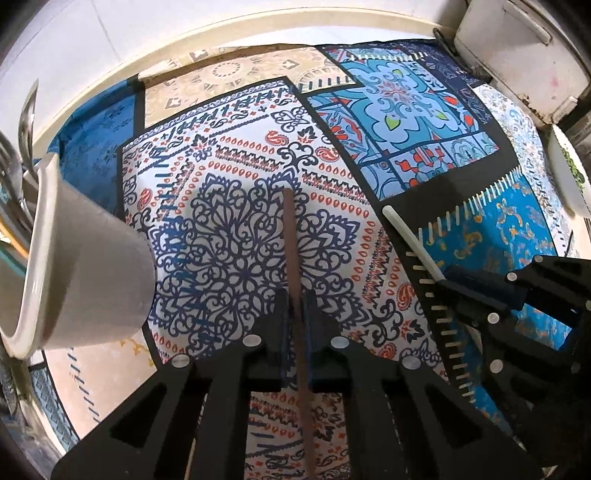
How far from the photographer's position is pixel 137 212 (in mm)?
142

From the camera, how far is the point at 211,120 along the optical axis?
0.545 feet

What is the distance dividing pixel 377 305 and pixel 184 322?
11.7 cm

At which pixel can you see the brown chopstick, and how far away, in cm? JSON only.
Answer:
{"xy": [291, 241], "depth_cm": 13.7}

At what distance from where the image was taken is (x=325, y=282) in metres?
0.132

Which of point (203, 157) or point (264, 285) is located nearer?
point (264, 285)

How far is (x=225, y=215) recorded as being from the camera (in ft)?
0.466

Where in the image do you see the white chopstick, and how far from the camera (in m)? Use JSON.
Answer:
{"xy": [411, 237], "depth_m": 0.136}

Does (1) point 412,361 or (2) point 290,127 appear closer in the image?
(1) point 412,361

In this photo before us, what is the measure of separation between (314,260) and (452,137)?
18.5 cm

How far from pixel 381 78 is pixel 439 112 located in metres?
0.071

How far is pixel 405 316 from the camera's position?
126mm

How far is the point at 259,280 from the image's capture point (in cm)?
13.1

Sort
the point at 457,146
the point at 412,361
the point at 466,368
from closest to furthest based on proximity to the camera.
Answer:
the point at 412,361
the point at 466,368
the point at 457,146

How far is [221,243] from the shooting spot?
138 mm

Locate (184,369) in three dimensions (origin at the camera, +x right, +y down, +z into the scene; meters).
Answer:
(-0.038, 0.044, 0.062)

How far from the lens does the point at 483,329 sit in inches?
3.18

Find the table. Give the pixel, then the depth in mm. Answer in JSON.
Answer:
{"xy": [229, 121], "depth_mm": 166}

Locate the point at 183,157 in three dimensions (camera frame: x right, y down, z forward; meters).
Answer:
(-0.087, -0.063, 0.155)

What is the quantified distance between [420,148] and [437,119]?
60mm
